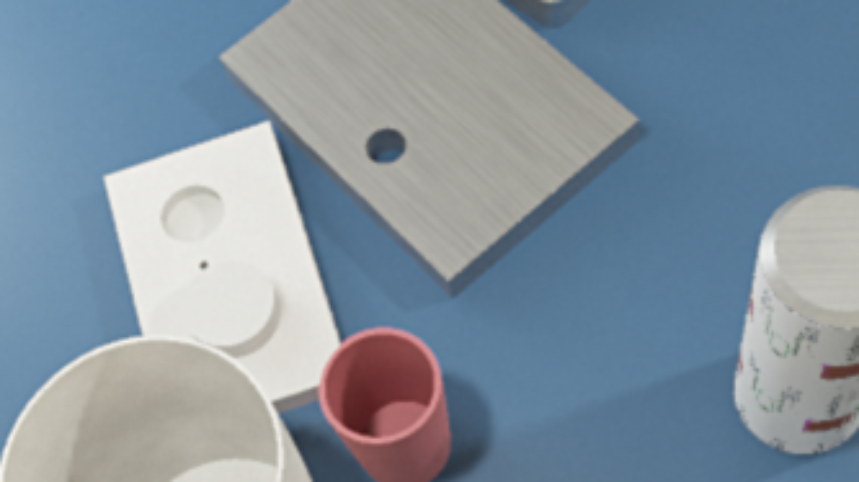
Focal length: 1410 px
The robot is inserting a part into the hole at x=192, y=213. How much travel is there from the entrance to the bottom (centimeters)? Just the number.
1
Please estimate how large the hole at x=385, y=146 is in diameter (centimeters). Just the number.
2
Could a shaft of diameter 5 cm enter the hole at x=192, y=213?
No.
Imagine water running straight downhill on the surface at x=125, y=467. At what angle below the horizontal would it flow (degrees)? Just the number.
86
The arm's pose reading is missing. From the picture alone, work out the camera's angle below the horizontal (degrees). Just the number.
62
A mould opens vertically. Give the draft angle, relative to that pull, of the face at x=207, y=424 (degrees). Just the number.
4
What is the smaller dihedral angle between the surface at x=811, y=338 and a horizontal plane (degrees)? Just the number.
90
